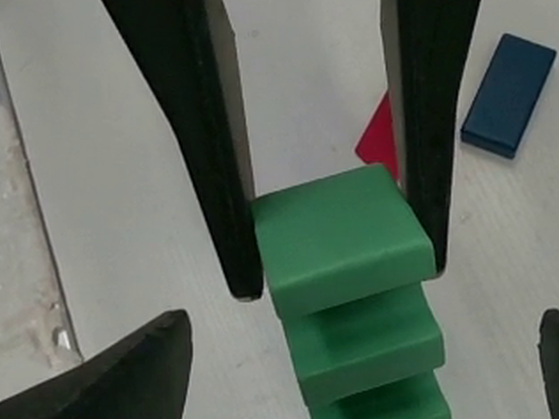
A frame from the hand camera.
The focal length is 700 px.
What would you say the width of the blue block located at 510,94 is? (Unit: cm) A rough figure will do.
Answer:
3 centimeters, roughly.
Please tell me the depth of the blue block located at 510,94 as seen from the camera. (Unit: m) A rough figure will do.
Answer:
The depth is 0.35 meters.
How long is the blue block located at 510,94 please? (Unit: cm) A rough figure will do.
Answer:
Estimated 6 centimeters.
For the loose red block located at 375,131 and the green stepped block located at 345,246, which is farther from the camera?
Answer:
The loose red block is deeper.
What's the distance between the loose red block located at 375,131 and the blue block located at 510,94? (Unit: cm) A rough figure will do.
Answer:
Close to 7 centimeters.
